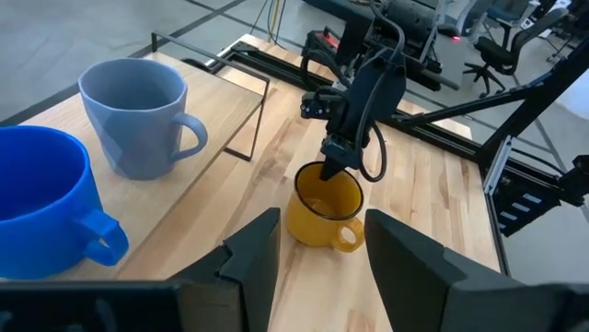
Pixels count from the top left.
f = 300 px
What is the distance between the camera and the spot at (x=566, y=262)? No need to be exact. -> About 192 cm from the camera.
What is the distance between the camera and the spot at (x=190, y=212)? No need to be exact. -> About 49 cm from the camera.
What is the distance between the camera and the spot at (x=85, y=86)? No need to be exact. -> About 24 cm from the camera.
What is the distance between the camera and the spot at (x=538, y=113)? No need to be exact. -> About 72 cm from the camera.
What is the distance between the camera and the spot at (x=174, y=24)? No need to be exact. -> About 269 cm from the camera.
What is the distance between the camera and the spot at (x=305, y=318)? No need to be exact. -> About 42 cm from the camera.
